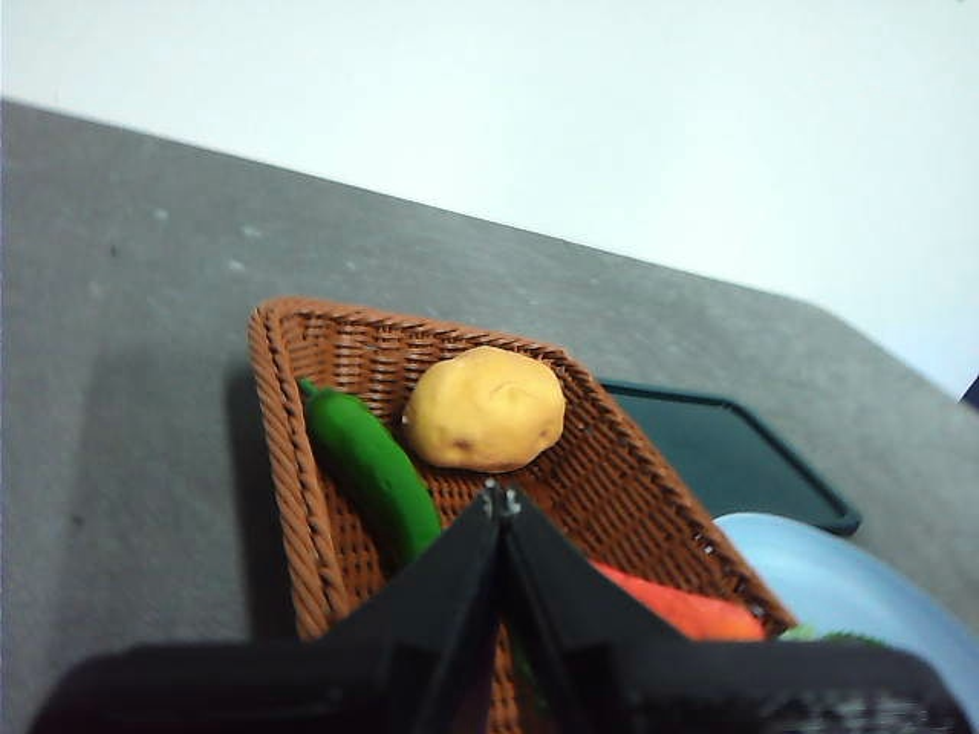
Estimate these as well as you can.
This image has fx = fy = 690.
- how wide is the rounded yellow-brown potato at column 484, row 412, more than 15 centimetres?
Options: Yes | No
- No
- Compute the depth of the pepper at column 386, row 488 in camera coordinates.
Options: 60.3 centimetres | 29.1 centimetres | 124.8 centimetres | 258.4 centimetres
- 29.1 centimetres
